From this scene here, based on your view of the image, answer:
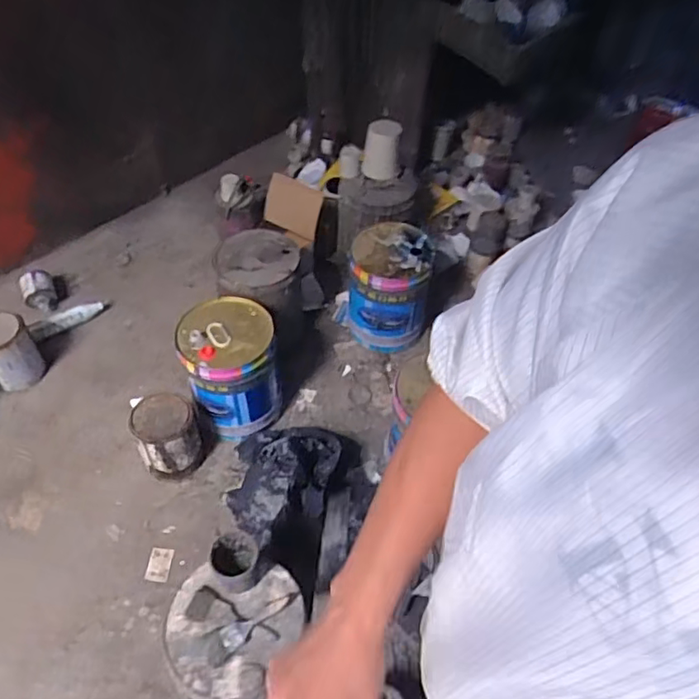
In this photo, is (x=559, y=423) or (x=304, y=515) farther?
(x=304, y=515)

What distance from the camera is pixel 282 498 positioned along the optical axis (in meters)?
1.328

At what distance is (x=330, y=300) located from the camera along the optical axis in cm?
205.9

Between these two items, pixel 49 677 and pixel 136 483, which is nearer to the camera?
pixel 49 677

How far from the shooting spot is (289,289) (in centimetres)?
170.9

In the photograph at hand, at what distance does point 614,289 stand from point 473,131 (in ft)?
7.729

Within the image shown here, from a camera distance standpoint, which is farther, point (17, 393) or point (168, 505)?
point (17, 393)

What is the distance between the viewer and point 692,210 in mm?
238

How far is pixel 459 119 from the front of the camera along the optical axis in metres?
2.344

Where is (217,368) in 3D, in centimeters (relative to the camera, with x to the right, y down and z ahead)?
(-32.9, 4.8, 148.4)

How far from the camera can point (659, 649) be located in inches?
9.64

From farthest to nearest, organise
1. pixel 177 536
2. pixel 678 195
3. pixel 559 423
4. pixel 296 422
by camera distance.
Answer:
pixel 296 422, pixel 177 536, pixel 559 423, pixel 678 195

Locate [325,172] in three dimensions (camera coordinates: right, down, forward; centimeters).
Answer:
(-9.2, -67.2, 225.5)

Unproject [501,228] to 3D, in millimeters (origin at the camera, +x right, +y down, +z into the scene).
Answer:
(558, -445, 2187)

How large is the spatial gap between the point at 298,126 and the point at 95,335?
123.9 cm

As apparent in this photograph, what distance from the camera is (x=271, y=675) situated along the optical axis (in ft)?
1.562

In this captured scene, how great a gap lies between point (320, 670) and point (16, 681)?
3.939 ft

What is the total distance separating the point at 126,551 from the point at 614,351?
1.479 m

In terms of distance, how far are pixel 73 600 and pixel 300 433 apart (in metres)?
0.664

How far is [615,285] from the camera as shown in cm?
27.1

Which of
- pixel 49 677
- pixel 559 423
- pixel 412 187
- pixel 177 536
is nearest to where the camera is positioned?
pixel 559 423

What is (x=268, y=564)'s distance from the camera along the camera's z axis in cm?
119.1

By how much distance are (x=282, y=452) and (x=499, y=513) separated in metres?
1.159
